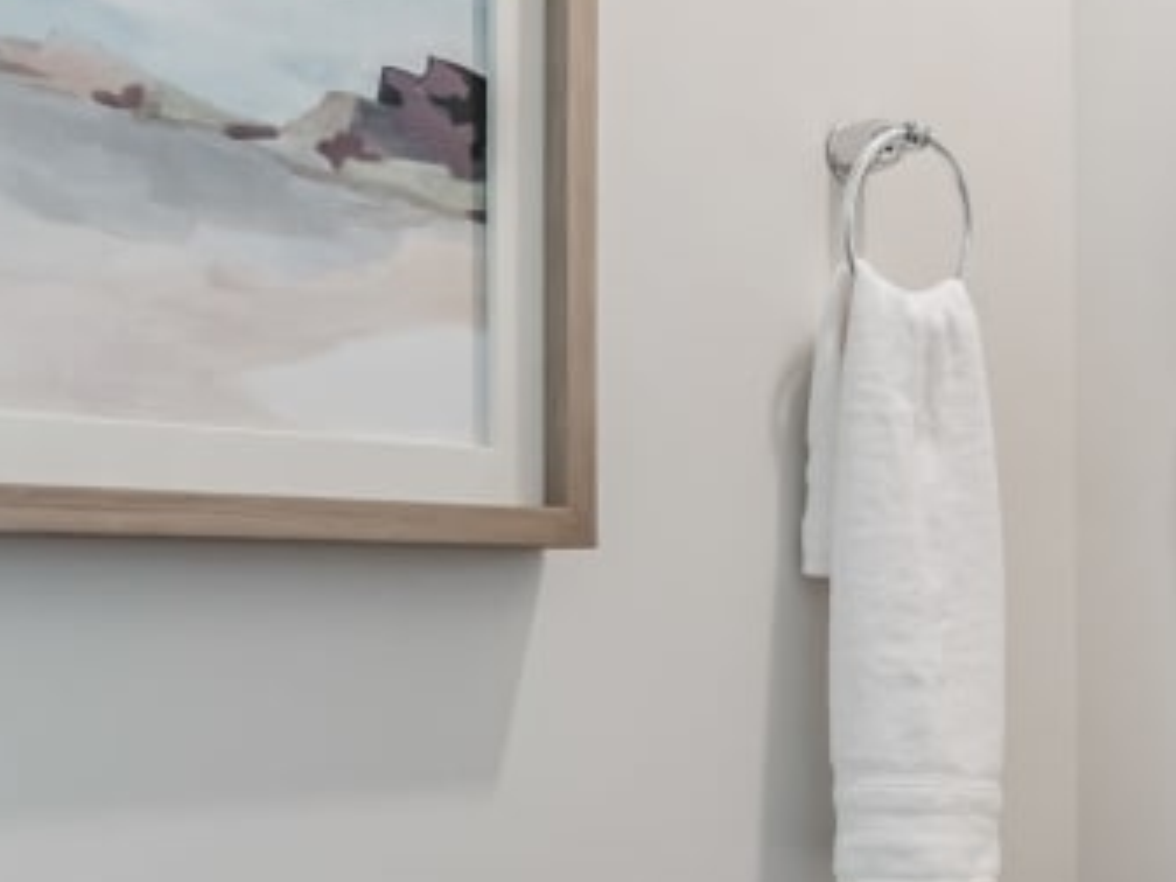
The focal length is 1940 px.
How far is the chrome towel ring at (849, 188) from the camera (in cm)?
148.5
